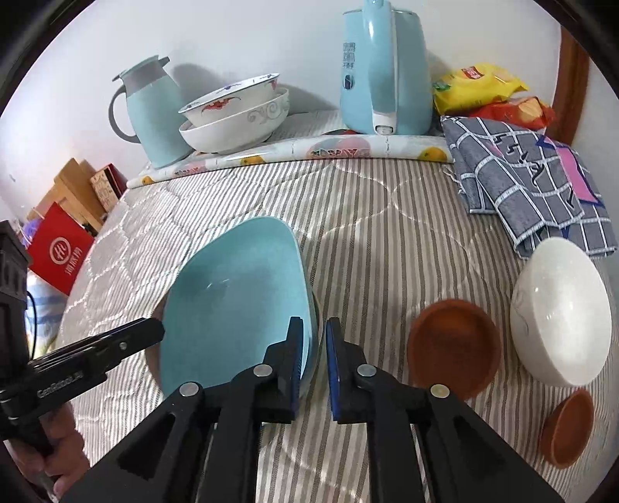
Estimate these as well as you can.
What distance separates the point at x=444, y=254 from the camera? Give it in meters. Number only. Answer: 0.198
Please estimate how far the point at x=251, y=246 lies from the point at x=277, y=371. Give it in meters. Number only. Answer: 0.117
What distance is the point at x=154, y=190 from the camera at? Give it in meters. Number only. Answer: 0.362
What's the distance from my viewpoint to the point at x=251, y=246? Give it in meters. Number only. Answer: 0.177
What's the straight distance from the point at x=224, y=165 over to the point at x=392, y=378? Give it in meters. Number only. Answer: 0.353
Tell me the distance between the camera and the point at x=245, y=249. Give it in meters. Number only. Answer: 0.179
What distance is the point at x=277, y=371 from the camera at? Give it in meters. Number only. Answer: 0.078
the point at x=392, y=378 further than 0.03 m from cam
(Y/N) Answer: Y
